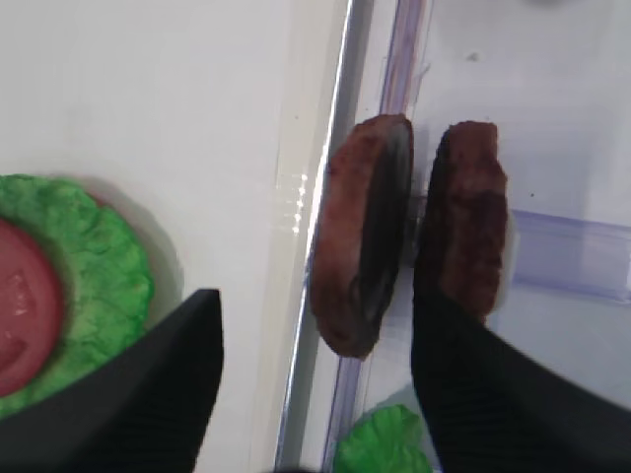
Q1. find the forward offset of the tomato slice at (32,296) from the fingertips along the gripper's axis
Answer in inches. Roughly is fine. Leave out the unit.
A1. 3

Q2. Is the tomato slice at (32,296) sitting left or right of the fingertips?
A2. left

